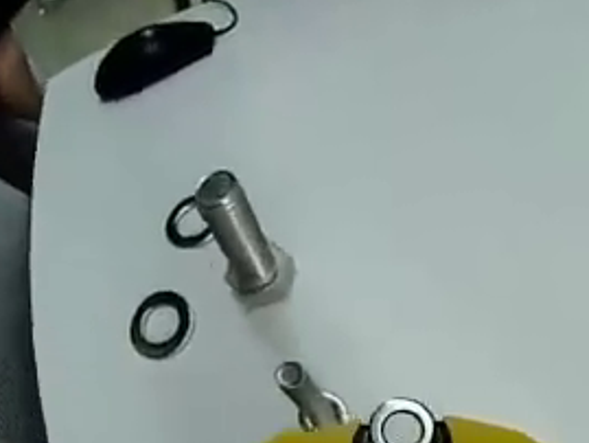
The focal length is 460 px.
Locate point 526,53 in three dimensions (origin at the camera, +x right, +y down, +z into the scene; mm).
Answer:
(169, -127, 297)

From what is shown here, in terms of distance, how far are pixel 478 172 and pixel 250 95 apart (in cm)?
17.0

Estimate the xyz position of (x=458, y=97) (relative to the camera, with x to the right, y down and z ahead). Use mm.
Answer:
(104, -81, 278)

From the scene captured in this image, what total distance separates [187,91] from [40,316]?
199 mm

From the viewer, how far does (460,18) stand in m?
0.341

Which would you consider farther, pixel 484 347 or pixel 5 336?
pixel 5 336

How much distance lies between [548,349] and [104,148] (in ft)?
1.040

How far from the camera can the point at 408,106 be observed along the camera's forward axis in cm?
28.2

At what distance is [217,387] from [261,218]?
94 mm

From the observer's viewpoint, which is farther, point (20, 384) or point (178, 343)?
point (20, 384)

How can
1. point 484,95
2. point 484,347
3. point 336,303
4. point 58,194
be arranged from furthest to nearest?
point 58,194, point 484,95, point 336,303, point 484,347

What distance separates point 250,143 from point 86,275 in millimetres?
130

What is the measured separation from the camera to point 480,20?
334 mm

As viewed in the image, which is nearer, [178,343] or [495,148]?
[178,343]

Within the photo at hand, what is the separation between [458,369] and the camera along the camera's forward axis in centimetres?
17.7

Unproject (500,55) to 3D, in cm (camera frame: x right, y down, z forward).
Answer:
(14.7, -12.3, 29.9)

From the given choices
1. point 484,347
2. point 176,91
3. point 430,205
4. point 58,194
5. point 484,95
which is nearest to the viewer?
point 484,347

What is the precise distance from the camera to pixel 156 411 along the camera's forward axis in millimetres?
196

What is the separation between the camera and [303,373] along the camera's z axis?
0.130 m

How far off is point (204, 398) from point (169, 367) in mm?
25

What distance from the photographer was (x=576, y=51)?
29.0cm

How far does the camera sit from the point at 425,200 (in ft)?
0.767

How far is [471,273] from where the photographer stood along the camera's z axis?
0.203 m
